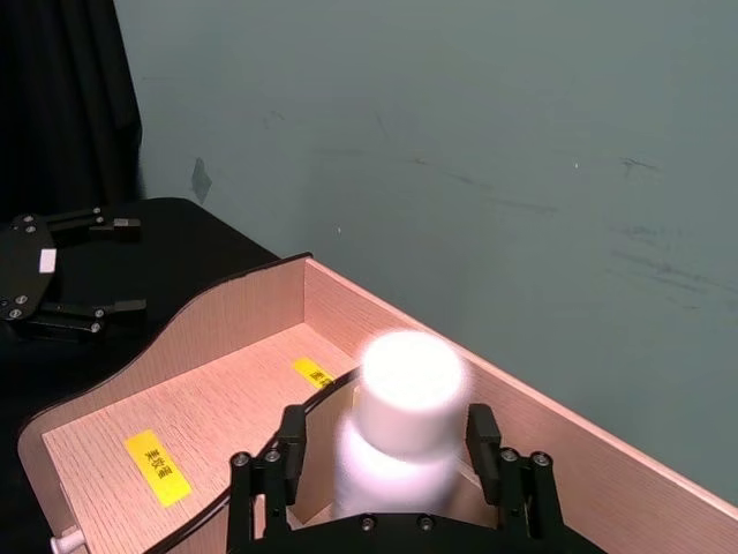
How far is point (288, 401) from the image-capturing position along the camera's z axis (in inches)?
10.65

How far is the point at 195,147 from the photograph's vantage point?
71.4 centimetres

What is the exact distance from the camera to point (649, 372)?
31.8 centimetres

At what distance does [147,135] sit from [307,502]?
2.655 feet

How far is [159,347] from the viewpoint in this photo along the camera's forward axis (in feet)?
0.866

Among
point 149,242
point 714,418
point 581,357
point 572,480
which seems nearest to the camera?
point 572,480

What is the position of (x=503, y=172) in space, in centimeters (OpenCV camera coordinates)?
(10.7, -8.2, 35.4)

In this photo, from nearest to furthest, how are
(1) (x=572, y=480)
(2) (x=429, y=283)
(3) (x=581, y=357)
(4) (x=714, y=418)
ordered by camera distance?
(1) (x=572, y=480) < (4) (x=714, y=418) < (3) (x=581, y=357) < (2) (x=429, y=283)

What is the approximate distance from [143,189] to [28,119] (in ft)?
0.717

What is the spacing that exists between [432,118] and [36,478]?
36.6 cm

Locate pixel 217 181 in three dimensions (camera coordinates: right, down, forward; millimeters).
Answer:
(-228, -146, 694)

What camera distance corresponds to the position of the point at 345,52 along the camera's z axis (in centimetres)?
43.4

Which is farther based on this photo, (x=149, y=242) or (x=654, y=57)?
(x=149, y=242)

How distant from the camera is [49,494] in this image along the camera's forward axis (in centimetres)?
25.0

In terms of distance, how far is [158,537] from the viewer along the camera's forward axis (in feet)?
0.635

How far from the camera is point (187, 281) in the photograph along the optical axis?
546 mm

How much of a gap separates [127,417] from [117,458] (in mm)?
28

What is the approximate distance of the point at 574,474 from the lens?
8.17 inches

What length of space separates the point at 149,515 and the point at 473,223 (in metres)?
0.305

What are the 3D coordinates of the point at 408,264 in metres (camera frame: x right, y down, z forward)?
(0.043, -0.012, 0.456)

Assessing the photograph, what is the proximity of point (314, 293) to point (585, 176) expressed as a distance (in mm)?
205

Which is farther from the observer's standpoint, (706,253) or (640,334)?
(640,334)
